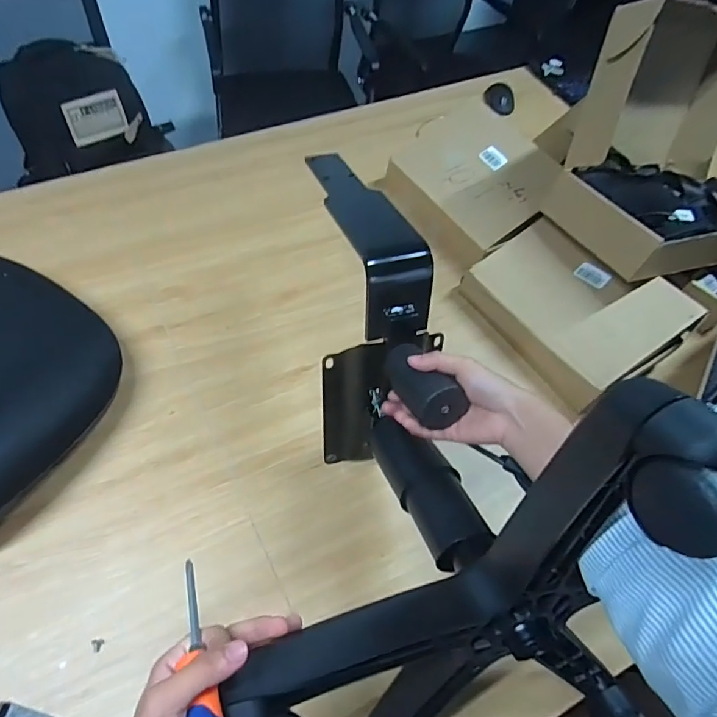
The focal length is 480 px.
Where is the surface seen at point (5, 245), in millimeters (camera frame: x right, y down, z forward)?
(-620, -196, 795)

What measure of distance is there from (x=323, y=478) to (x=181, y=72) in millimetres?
2043

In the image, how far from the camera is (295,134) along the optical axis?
3.697ft

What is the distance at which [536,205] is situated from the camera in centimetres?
93.5

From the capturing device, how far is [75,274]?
81.4 centimetres

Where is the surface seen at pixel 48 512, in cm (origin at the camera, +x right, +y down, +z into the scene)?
(-43.7, 21.7, 61.4)

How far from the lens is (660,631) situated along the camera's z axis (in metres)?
0.32

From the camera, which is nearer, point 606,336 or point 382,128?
point 606,336

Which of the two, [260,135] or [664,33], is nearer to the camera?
[664,33]

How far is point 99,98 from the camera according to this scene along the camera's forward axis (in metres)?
1.09

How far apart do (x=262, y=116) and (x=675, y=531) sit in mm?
2273

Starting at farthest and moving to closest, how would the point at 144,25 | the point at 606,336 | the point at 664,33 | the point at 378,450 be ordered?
the point at 144,25
the point at 664,33
the point at 606,336
the point at 378,450

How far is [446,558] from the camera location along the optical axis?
49.1 centimetres

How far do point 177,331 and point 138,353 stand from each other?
8.2 centimetres

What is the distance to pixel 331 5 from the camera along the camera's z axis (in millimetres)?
1924

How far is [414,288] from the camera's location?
0.56m

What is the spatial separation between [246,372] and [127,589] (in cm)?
36.9

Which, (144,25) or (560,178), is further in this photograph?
(144,25)

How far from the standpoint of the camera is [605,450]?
0.954ft

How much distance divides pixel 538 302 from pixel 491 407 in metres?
0.45

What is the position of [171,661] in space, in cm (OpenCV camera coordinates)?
(-12.6, 20.4, 29.5)

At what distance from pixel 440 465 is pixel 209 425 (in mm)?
364

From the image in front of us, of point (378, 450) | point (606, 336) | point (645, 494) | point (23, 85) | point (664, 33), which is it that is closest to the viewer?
point (645, 494)
